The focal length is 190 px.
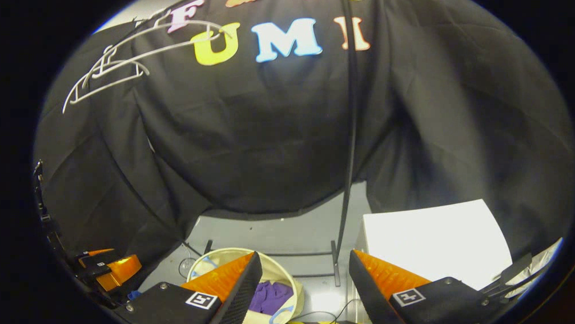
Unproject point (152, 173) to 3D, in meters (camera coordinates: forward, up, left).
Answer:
(1.074, -0.074, 0.993)

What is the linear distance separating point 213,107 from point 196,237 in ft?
3.48

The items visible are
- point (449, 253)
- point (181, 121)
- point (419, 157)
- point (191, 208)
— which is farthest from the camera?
point (191, 208)

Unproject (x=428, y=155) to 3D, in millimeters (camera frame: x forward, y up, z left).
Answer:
(681, 49, -661)

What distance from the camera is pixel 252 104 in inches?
41.46

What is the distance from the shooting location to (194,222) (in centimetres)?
130.7

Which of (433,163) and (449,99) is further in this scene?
(433,163)

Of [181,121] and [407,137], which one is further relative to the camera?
[181,121]

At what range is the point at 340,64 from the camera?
2.971 ft

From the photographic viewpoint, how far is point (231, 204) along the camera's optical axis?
1391mm

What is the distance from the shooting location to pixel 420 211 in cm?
45.8

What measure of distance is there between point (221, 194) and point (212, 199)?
0.10 metres

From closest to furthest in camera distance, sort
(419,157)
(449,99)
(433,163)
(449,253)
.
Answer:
(449,253) < (449,99) < (433,163) < (419,157)

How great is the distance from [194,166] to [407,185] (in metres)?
1.47

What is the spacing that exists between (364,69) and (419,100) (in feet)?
1.33

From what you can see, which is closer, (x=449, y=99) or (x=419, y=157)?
(x=449, y=99)

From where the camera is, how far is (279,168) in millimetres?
1294

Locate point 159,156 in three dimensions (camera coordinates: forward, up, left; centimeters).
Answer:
(115.8, 6.6, 98.7)

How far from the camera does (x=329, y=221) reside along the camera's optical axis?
1.18 m

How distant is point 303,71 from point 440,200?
3.455ft

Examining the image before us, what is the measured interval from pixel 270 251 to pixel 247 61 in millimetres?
1318

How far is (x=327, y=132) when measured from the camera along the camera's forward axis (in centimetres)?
114.5

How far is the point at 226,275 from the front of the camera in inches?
3.84
